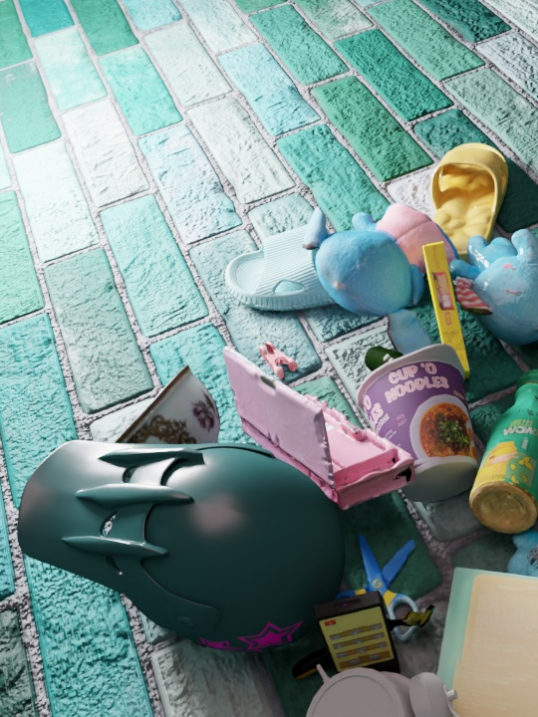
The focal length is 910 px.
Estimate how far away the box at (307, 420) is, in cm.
93.4
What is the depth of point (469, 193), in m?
1.222
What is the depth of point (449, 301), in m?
1.034
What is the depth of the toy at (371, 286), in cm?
111.8
